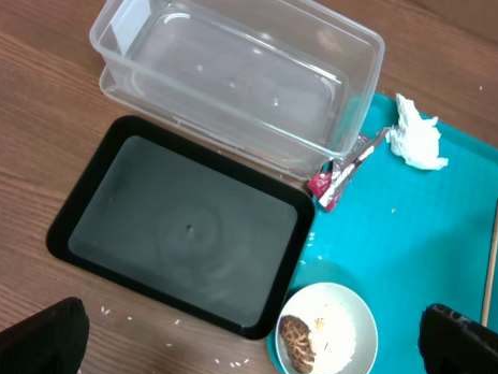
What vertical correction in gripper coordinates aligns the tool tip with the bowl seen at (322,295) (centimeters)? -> 23 cm down
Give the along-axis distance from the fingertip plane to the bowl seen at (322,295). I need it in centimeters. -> 27 cm
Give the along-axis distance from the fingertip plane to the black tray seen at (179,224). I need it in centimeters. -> 30 cm
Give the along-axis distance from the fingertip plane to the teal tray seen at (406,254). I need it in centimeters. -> 32 cm
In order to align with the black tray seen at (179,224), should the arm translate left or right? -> Left
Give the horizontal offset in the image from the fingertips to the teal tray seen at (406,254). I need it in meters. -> 0.21 m right
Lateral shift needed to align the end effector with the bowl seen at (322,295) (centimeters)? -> 8 cm right
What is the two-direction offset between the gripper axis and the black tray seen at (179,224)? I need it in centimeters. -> 9 cm left, then 15 cm down
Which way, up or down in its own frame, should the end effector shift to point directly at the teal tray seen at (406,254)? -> Down
